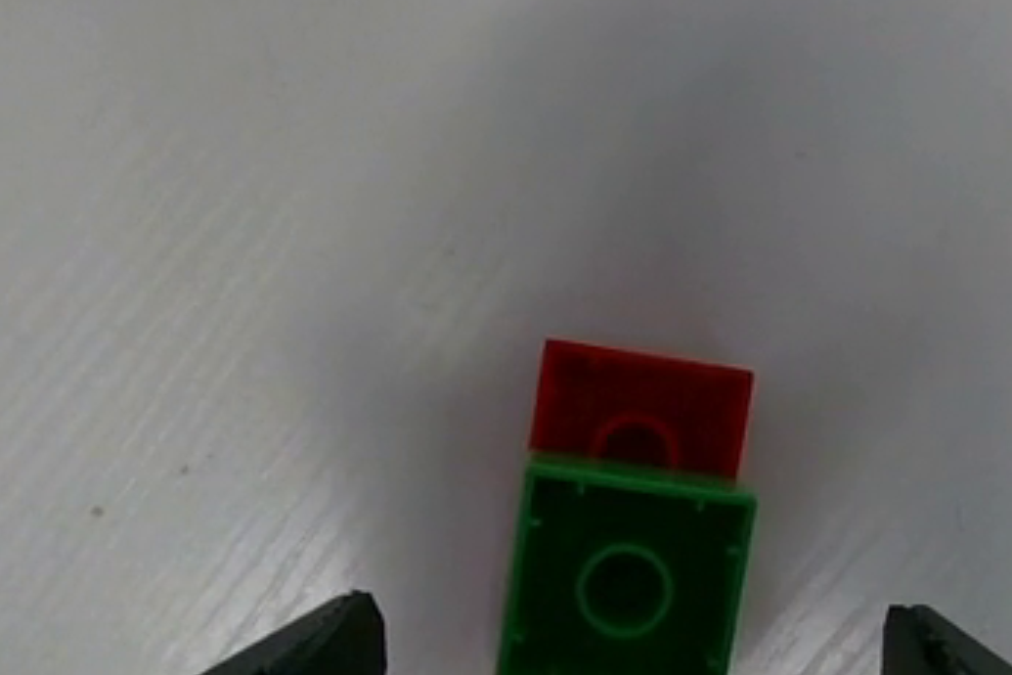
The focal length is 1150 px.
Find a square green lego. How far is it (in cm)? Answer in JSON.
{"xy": [629, 553], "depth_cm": 15.6}
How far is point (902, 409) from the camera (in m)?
0.198
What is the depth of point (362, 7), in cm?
17.9
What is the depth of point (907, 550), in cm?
20.2
